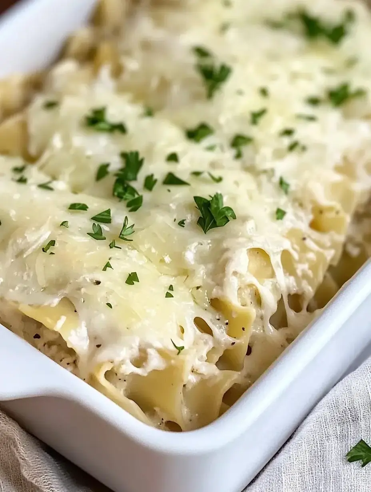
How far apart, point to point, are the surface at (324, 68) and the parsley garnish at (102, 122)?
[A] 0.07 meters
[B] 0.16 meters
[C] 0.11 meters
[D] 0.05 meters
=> [C]
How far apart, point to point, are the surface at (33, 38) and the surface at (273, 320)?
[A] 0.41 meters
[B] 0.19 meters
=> [B]
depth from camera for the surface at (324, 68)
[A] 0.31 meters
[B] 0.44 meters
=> [B]
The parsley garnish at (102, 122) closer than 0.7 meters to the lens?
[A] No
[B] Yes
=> [B]
